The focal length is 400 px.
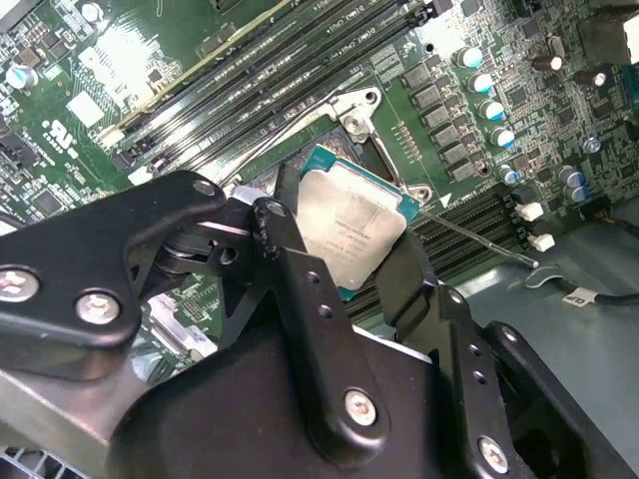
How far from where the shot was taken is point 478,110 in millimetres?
186

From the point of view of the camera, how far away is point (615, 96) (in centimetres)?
18.4

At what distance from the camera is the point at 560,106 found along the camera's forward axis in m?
0.186

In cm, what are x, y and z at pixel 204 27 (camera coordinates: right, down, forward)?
(-4.9, -9.1, 16.9)

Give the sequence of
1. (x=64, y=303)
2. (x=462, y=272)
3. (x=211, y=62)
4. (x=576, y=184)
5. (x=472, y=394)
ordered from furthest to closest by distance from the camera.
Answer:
(x=462, y=272) → (x=576, y=184) → (x=211, y=62) → (x=472, y=394) → (x=64, y=303)

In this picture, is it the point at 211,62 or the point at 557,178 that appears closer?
the point at 211,62

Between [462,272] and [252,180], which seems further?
[462,272]

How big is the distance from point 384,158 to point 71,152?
0.509 ft

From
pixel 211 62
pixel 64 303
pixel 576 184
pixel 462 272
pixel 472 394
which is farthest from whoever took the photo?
pixel 462 272

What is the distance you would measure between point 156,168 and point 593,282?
0.705ft

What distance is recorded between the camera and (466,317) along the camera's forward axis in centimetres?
11.2

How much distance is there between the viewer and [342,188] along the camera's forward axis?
5.36 inches

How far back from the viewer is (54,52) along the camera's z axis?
172mm

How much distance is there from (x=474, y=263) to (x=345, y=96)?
0.390 feet

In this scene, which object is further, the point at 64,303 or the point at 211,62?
the point at 211,62

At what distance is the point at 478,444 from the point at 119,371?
61 millimetres

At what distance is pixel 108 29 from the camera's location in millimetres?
170

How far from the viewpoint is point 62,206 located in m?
0.207

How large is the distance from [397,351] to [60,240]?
71mm

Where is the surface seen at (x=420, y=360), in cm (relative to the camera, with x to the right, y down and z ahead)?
(2.4, 2.9, 9.1)

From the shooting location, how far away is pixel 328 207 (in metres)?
0.138

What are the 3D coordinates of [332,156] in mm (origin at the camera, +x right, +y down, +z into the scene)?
(5, -28, 134)

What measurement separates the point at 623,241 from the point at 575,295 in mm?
38
